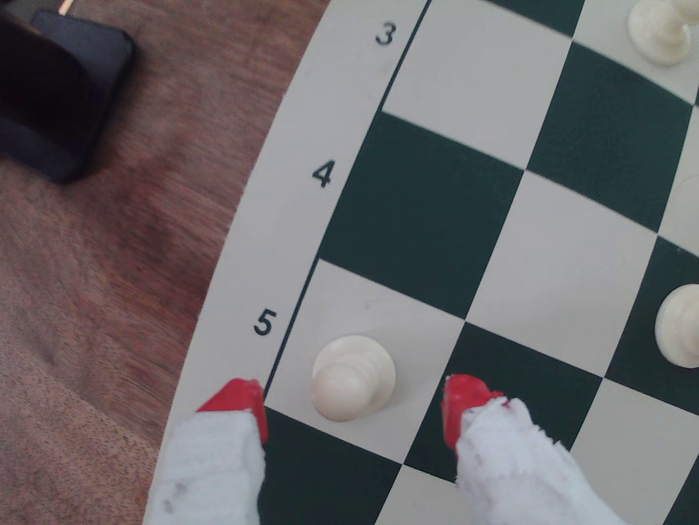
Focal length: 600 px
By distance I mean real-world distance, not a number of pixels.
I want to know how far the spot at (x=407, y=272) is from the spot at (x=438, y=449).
Approx. 43 millimetres.
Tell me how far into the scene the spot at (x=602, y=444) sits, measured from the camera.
Approx. 131 millimetres.
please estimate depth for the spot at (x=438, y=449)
Approx. 136 millimetres.
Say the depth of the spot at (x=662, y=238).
Approx. 130 millimetres.
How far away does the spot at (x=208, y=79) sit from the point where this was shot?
Approx. 145 millimetres.
